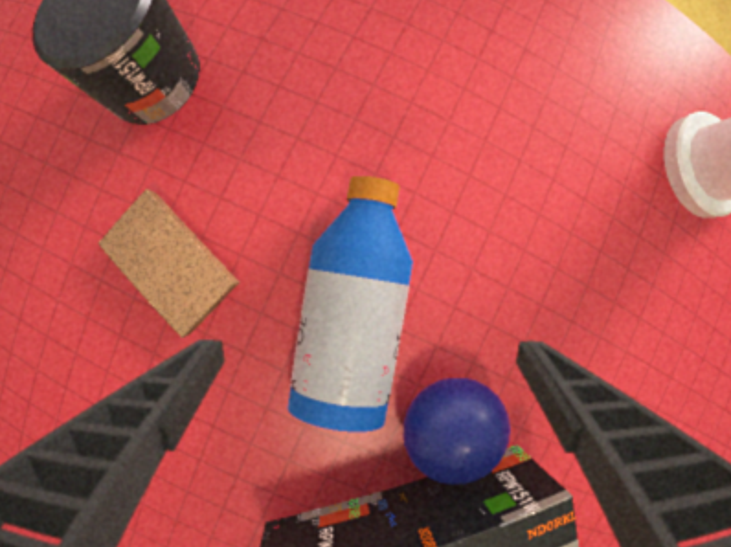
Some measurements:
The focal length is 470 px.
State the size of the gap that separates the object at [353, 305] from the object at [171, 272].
0.045 m
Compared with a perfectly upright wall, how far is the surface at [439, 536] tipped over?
1 degree
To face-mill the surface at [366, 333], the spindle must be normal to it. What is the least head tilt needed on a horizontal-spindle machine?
76 degrees
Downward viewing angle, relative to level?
86 degrees
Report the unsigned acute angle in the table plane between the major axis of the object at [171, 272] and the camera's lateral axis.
46 degrees
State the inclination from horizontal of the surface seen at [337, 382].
8 degrees
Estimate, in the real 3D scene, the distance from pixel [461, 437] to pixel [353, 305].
0.095 m
